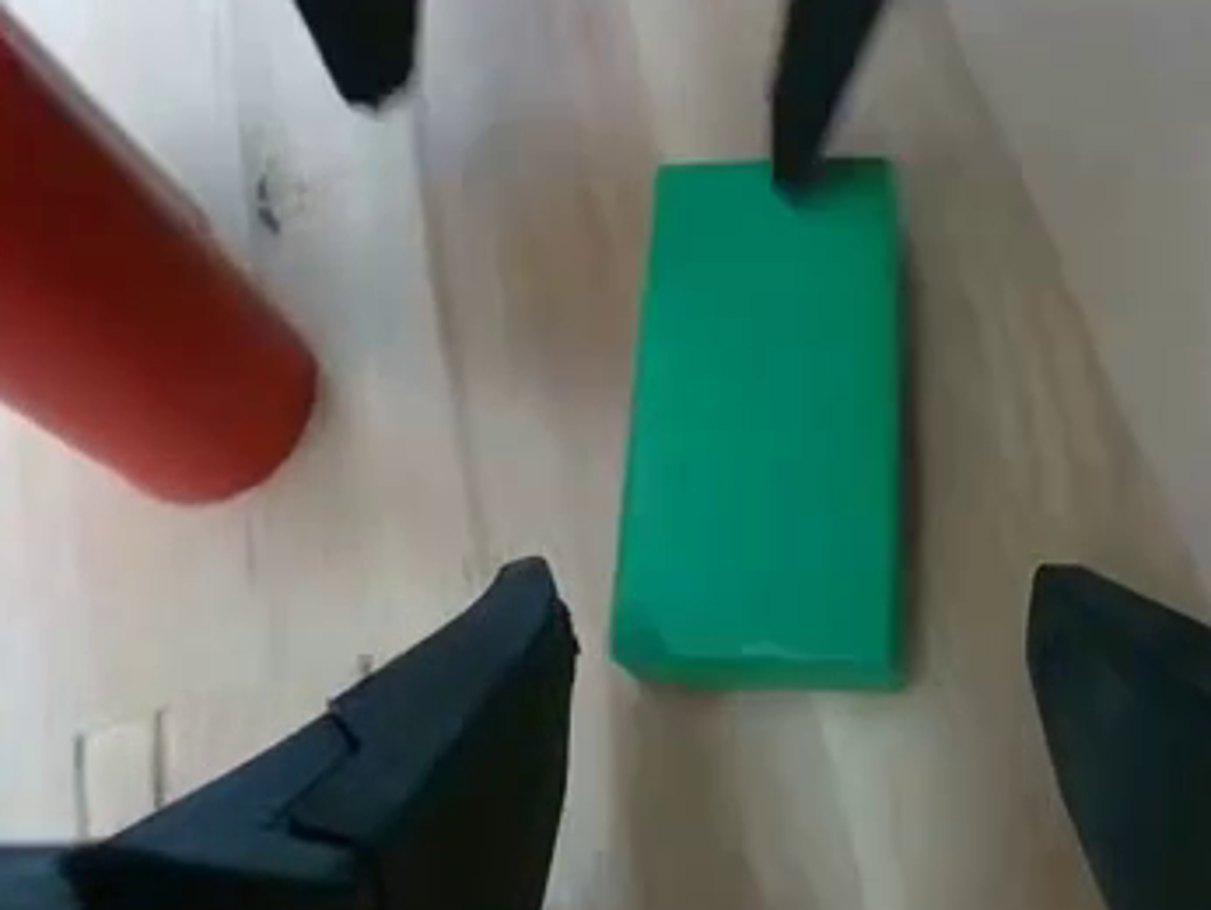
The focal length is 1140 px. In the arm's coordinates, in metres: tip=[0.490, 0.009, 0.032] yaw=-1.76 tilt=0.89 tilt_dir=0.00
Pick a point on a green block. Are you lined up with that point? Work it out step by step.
Green block: pixel (761, 540)
Going straight down, the gripper lands at: (807, 638)
Error right in the image ≈ -0.005 m
Error up in the image ≈ 0.010 m
Image right, in the arm's axes = (cos(yaw), sin(yaw)) = (cos(-1.76), sin(-1.76)) = (-0.188, -0.982)
Image up, in the arm's axes = (-sin(yaw), cos(yaw)) = (0.982, -0.188)
Move = error right × image right + error up × image up = -0.005 × (-0.188, -0.982) + 0.010 × (0.982, -0.188) = (0.011, 0.003) m
Goal = tip + move = (0.490, 0.009) + (0.011, 0.003) = (0.501, 0.012) m
Distance to move = √(0.011² + 0.003²) = 0.011 m
Lined up (within 0.02 m)? 0.011 < 0.02, so yes
